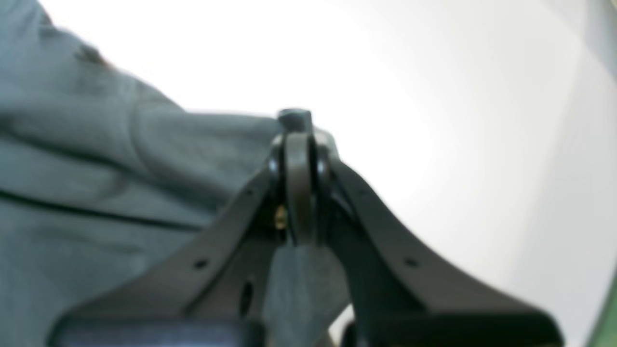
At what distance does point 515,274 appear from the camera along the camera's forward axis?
211mm

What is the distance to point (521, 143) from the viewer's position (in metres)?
0.224

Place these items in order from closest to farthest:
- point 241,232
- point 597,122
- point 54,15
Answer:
point 241,232
point 54,15
point 597,122

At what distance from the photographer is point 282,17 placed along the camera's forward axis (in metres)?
0.197

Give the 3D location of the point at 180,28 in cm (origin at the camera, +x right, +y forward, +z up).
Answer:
(-8.9, 18.2, 10.1)

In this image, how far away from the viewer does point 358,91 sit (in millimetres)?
203

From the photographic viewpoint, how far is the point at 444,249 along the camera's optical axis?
202mm

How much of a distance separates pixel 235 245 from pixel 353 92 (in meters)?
0.168

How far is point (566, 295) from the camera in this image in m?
0.217

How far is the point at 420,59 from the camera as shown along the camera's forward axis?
214 mm

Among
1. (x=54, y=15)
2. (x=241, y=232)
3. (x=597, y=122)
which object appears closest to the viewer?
(x=241, y=232)

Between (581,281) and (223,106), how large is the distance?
0.325 meters

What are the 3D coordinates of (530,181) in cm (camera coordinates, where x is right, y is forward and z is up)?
(18.8, 22.2, -0.7)

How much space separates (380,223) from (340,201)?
0.76 inches

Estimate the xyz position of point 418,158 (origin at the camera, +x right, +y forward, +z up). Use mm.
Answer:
(85, 206, 12)

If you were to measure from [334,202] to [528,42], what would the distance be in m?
0.270

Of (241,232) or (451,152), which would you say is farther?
(451,152)

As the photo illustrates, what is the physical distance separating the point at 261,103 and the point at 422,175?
13.4cm

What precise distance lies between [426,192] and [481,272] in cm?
7.7

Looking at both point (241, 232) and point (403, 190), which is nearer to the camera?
point (241, 232)

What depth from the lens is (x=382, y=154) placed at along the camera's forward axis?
201 mm

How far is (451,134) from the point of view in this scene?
21.3 centimetres
